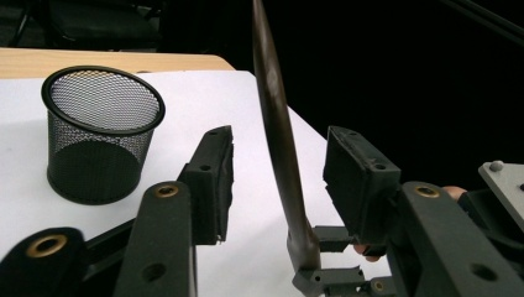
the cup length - 128 mm
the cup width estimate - 85 mm
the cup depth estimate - 262 mm
